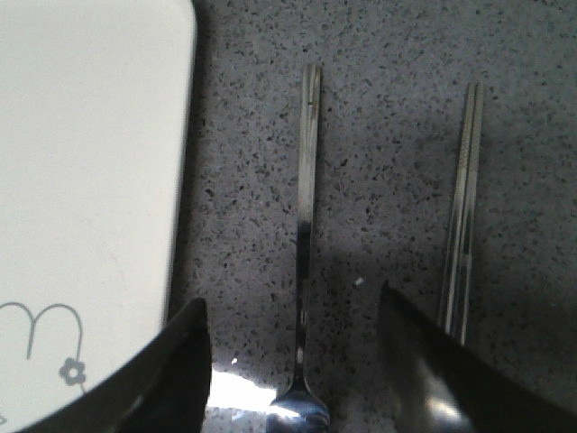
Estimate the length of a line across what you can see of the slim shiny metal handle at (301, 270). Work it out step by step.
True size ≈ 14.0 cm
Opposite edges: (296, 383), (312, 65)
Apparent size = √((312 − 296)² + (383 − 65)²) = 318 px
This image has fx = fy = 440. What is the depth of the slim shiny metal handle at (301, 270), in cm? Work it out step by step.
Depth = focal length × true size / apparent size = 440 × 14.0 / 318 = 19.4 cm
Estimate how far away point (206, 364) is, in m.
0.105
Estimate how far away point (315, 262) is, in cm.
19.1
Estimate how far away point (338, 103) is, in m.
0.203
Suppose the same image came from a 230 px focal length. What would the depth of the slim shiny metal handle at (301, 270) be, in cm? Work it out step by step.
Depth = focal length × true size / apparent size = 230 × 14.0 / 318 = 10.1 cm
